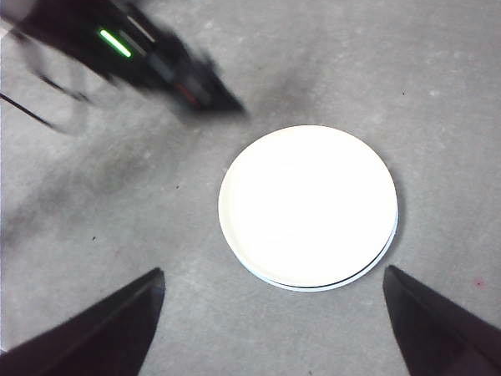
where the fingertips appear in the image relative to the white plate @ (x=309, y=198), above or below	Below.
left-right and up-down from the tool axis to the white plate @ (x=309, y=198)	Right 2 inches, down 4 inches.
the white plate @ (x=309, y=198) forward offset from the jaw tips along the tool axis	13 inches.
